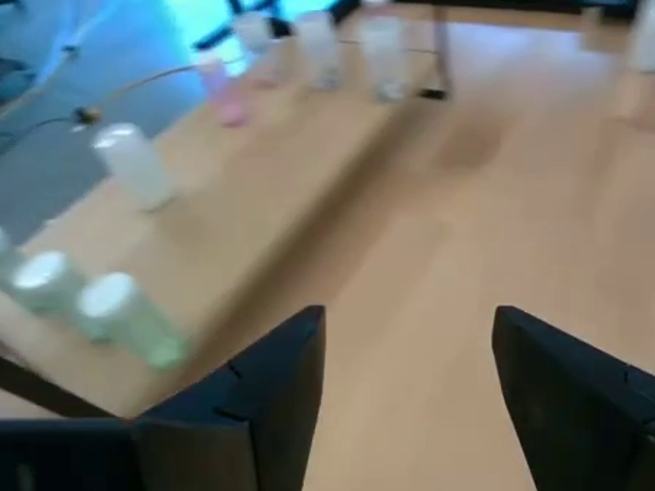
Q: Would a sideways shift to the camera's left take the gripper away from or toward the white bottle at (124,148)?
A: Toward.
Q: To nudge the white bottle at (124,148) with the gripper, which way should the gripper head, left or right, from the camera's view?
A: Left.
